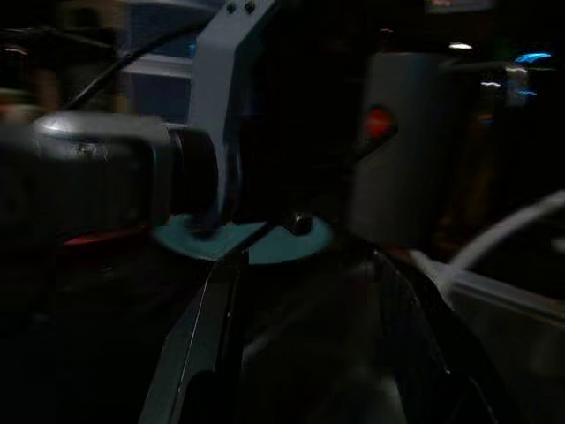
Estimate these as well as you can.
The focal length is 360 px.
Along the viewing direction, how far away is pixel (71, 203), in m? I'd estimate 0.141 meters.
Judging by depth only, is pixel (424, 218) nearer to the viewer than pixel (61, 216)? No.
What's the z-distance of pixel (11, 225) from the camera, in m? 0.130 meters, roughly.
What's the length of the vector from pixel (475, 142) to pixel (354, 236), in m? Approximately 0.193 meters.
